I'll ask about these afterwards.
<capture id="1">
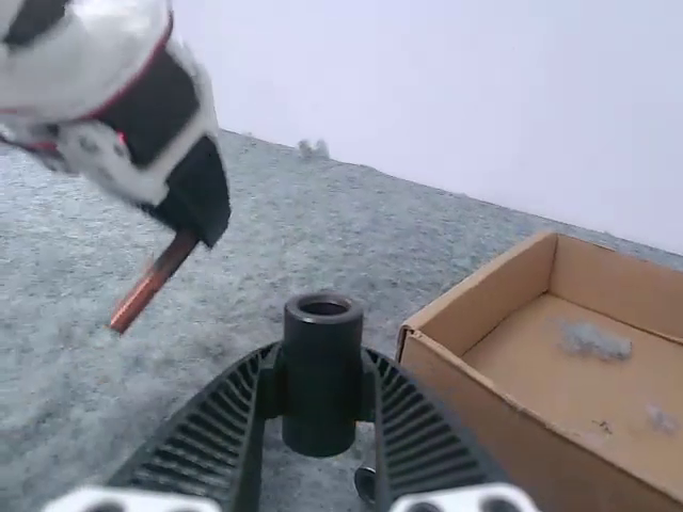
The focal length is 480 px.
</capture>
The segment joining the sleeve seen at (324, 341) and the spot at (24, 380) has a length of 16.1 cm.
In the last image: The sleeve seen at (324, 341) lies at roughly 10.6 cm from the camera.
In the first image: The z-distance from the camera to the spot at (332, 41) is 46.5 cm.
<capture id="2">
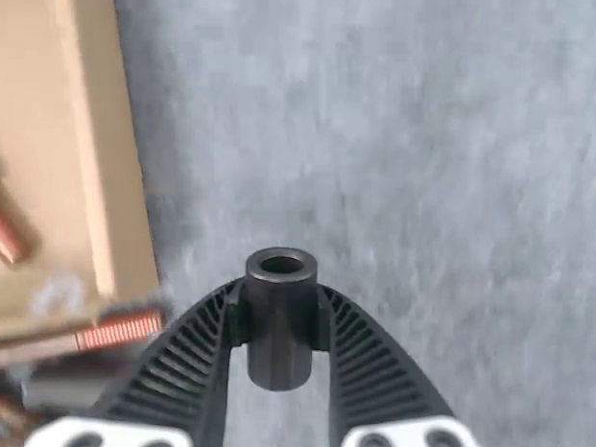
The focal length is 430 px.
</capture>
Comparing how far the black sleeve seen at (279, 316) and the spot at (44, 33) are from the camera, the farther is the spot at (44, 33).
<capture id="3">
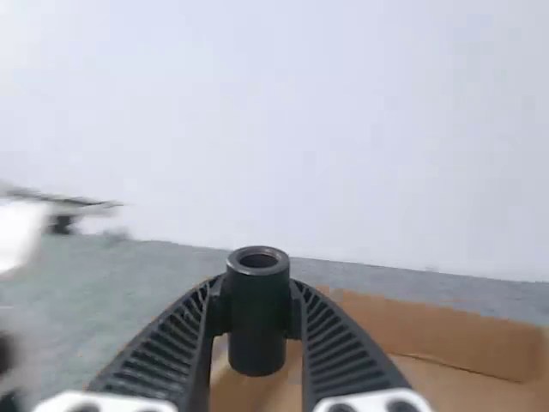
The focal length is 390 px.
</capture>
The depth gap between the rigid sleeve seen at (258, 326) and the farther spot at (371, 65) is 23.1 cm.
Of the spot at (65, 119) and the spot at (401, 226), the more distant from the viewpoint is the spot at (65, 119).
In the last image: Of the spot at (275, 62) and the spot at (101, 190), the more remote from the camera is the spot at (101, 190).
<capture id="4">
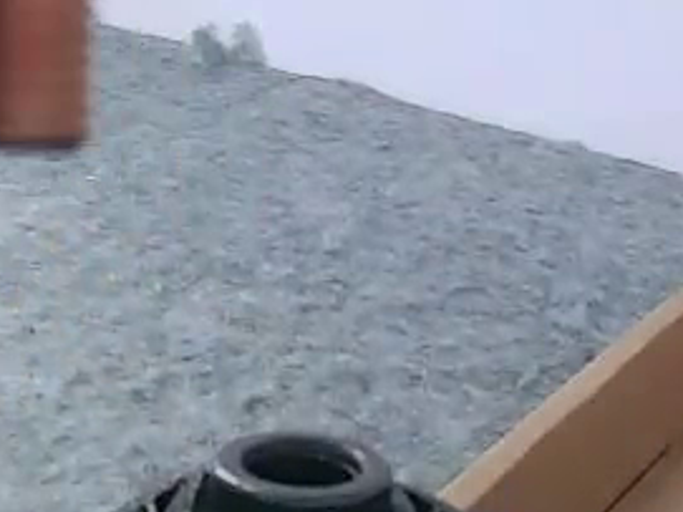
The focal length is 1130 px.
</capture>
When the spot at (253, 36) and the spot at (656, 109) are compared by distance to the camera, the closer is the spot at (656, 109).
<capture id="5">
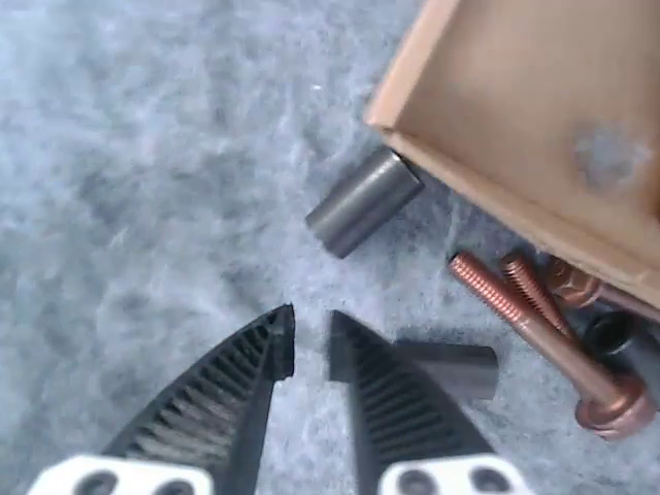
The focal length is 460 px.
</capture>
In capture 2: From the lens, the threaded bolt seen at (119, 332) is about 16.1 cm away.
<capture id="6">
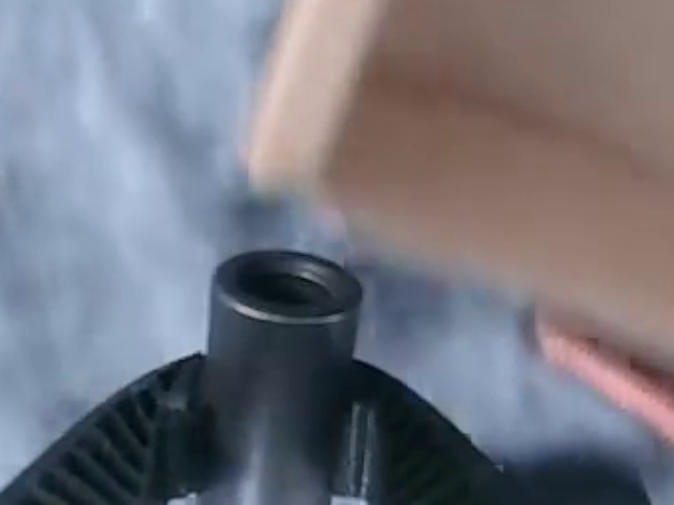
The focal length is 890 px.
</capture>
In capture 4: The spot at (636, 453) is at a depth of 25.4 cm.
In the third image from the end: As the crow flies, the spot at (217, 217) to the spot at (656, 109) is 17.5 cm.
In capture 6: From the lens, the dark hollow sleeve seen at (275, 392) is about 11.0 cm away.
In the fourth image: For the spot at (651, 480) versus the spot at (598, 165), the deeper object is the spot at (598, 165).
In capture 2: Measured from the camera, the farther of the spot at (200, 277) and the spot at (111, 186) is the spot at (200, 277).
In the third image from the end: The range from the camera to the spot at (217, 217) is 38.3 cm.
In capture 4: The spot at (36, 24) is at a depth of 6.5 cm.
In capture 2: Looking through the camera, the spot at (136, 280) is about 14.7 cm away.
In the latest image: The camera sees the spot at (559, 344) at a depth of 12.8 cm.
